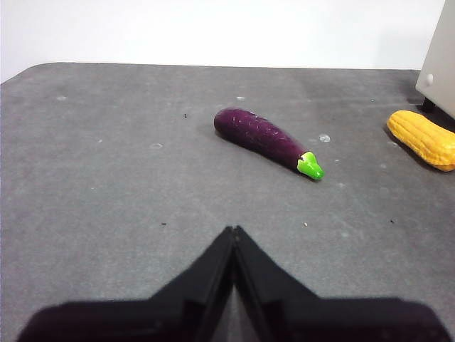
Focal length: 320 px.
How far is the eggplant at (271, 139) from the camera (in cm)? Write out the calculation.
Real span ≈ 3.9 cm
Edges: (264, 156), (277, 128)
Span in pixels = √((277 − 264)² + (156 − 128)²) = 31 px
Distance from the camera = focal length × real span ÷ span in pixels = 320 × 3.9 ÷ 31 = 40.3 cm
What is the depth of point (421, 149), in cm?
39.7
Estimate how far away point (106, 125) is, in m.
0.46
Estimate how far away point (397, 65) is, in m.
0.75
